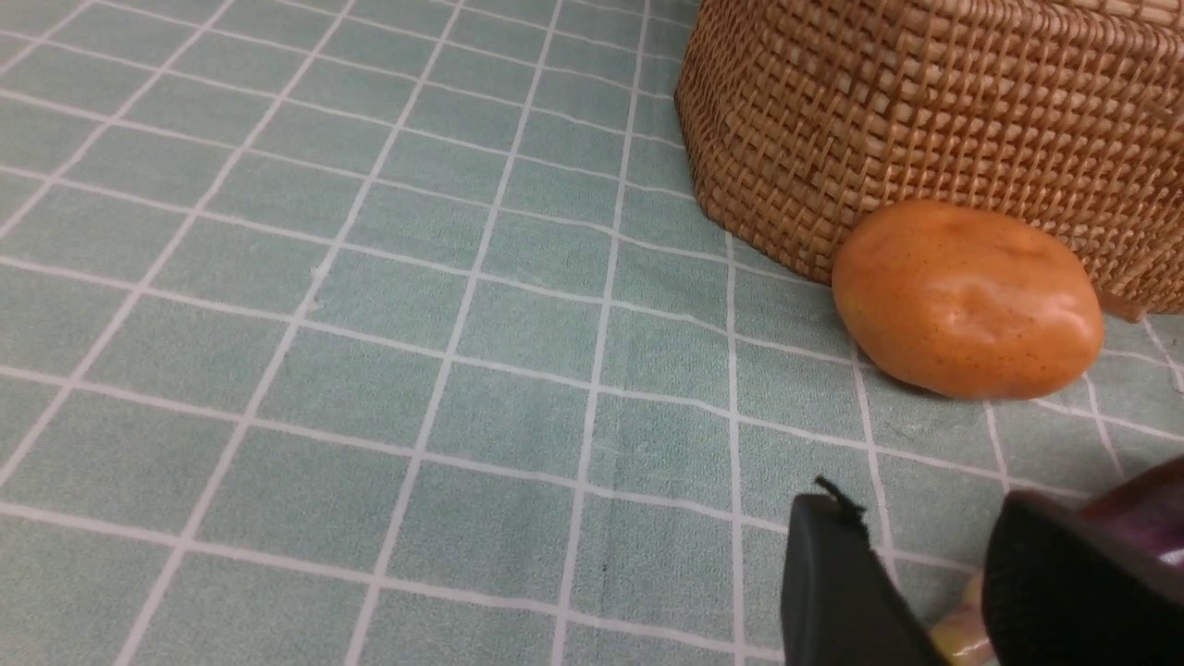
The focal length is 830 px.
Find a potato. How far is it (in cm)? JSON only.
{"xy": [967, 301], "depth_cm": 27.3}
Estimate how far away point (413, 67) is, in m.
0.393
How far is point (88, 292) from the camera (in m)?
0.261
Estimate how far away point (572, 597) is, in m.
0.222
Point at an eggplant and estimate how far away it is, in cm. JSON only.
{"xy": [1147, 510], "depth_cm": 23.8}
